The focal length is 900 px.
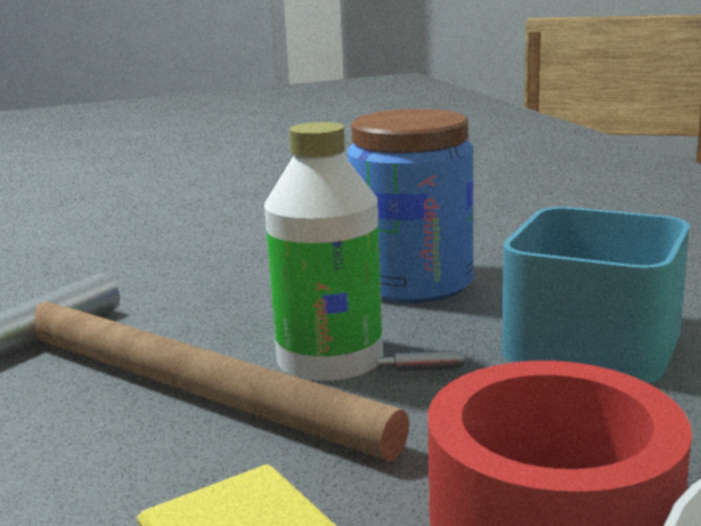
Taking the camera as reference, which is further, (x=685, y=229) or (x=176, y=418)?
(x=685, y=229)

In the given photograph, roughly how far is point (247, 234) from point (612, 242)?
32.7 centimetres

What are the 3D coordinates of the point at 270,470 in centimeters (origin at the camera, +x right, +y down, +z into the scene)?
(-3.2, 8.4, 36.7)

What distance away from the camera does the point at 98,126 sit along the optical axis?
128.0cm

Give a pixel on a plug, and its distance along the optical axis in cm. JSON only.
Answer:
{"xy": [423, 361], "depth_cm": 51.1}

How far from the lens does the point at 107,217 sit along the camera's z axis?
2.763 ft

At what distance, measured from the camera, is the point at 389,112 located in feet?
2.074

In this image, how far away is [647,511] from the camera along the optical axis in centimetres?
32.7

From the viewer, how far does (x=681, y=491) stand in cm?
34.1

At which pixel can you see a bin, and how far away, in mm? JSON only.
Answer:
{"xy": [594, 293], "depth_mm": 483}

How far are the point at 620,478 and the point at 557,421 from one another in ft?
0.279

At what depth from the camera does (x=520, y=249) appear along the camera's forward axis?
53.5cm

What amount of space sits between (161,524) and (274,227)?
0.198 m

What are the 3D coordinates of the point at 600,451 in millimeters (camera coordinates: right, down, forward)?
(111, 84, 402)

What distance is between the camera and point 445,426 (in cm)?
36.3

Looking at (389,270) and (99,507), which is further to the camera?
(389,270)

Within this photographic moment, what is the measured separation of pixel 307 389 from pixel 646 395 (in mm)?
161

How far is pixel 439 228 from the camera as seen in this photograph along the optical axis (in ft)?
1.938

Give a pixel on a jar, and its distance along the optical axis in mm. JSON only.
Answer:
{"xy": [420, 200], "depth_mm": 581}

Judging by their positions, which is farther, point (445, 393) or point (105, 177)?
point (105, 177)
